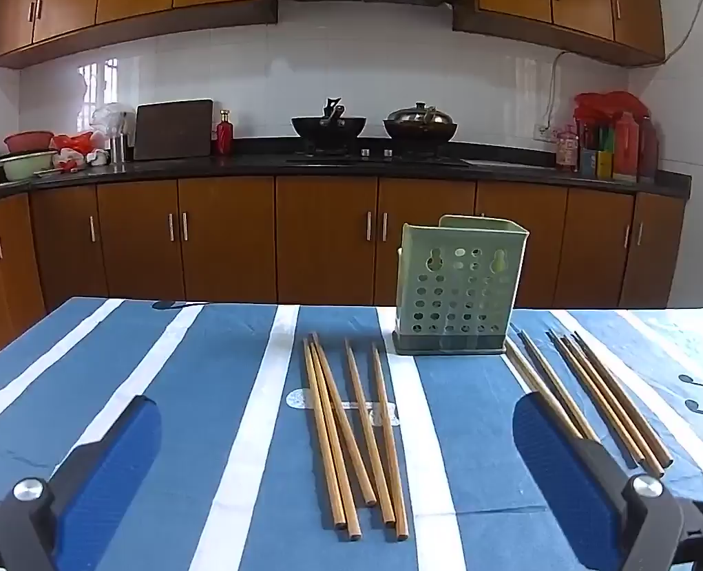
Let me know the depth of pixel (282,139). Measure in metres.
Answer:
2.002 m
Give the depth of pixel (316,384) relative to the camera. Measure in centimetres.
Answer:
38.9 cm
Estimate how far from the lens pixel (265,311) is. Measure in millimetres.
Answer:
558 mm
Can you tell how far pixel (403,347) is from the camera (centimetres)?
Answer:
46.4 cm
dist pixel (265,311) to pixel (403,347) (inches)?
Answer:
7.8 in
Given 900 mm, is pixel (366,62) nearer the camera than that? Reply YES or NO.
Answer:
NO
